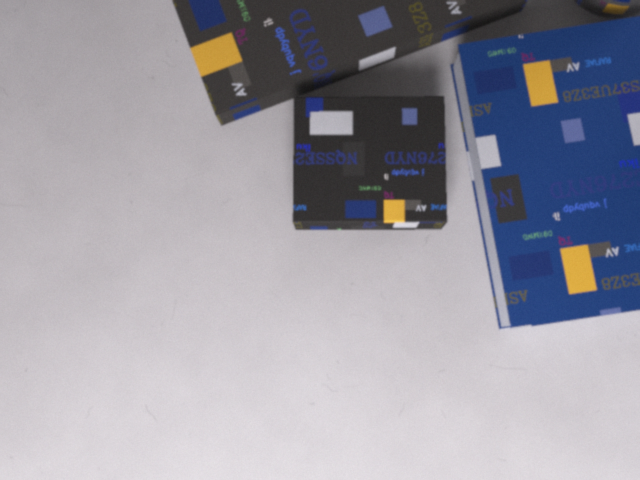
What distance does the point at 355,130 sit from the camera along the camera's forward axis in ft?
1.40

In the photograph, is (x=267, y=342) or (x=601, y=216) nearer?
(x=601, y=216)

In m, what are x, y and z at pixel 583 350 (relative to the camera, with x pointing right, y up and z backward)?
(0.158, -0.066, -0.434)

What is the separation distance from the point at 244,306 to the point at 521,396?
17.5 centimetres

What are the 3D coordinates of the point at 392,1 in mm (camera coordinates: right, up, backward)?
(45, 147, -446)

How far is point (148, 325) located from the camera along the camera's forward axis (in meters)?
0.44

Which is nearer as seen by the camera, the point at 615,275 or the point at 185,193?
the point at 615,275

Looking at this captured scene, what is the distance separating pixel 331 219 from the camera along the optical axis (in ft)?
1.38

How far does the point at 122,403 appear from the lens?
0.44 meters

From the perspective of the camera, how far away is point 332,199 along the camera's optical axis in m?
0.42

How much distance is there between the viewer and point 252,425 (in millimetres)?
434

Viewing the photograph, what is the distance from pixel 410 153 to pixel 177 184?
0.15m

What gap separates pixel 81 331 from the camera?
1.461 ft

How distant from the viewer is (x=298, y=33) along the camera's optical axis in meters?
0.45

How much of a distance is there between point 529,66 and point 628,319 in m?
0.16

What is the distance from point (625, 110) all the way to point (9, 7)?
1.295 ft

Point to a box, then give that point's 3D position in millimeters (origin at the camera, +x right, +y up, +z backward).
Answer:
(369, 163), at (29, 45, -425)
